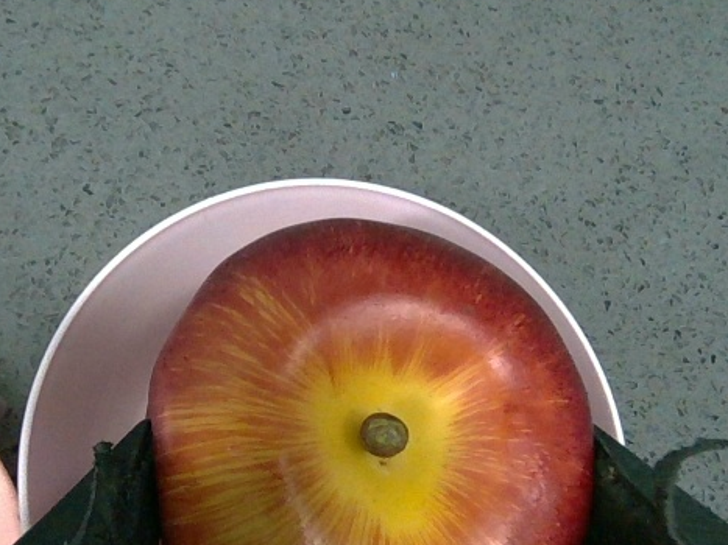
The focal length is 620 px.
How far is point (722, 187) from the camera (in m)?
0.213
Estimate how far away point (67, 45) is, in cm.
20.2
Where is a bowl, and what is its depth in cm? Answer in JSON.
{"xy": [91, 386], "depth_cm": 12.6}
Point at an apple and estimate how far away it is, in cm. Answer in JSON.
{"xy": [367, 402], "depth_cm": 8.7}
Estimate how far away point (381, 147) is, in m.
0.202
